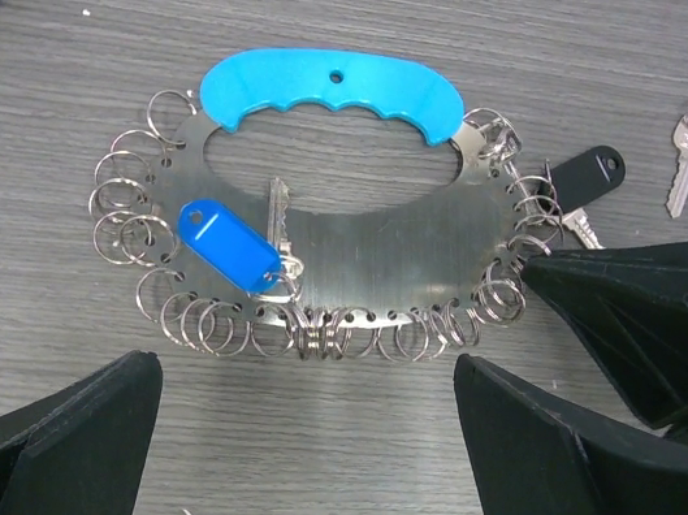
Query: Does hugging the left side of the frame give less or more clearance from the black tag at (591,174) than hugging the right side?
Result: More.
Query: Taking horizontal pixel position as a number rising toward the right, does the black tag at (591,174) score lower than the light-blue grip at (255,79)?
Result: No.
